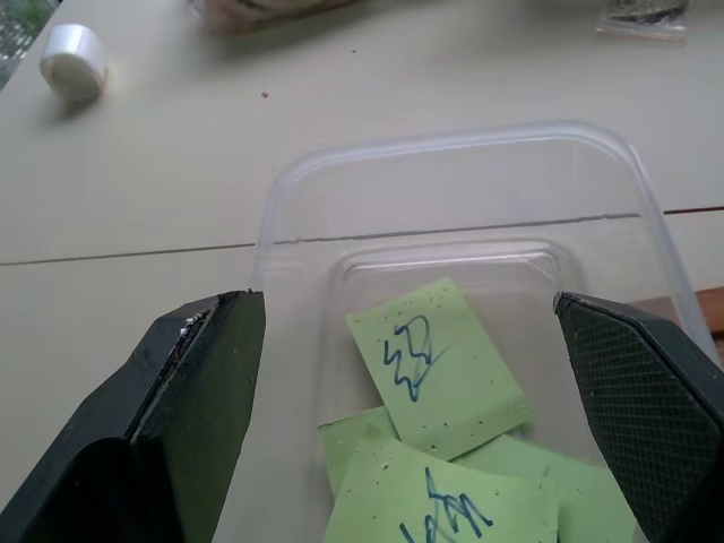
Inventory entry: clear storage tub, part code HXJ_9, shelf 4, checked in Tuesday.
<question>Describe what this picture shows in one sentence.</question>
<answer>Two dark gripper fingers are positioned over a clear plastic container holding green paper notes with blue pen marks, on a pale surface with a small white cylindrical object near the top left.</answer>
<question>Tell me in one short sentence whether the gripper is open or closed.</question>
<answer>The gripper is open.</answer>
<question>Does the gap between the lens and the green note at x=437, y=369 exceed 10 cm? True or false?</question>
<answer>true</answer>
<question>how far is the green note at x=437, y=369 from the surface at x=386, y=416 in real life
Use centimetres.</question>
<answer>2.7 cm</answer>
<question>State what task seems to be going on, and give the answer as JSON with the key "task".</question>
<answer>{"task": "picking up or placing paper notes in a clear plastic container"}</answer>
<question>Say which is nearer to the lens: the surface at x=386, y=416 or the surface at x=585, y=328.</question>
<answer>the surface at x=585, y=328</answer>
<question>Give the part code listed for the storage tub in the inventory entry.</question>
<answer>HXJ_9</answer>
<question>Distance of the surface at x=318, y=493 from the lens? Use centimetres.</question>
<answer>17.1 cm</answer>
